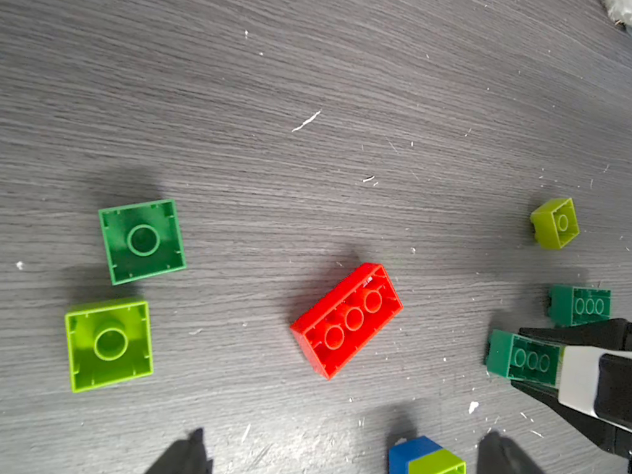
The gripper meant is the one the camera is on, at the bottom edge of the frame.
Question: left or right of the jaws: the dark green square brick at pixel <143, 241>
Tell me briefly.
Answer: Confirmed: left.

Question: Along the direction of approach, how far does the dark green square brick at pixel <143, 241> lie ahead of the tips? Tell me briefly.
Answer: Still 10.8 centimeters.

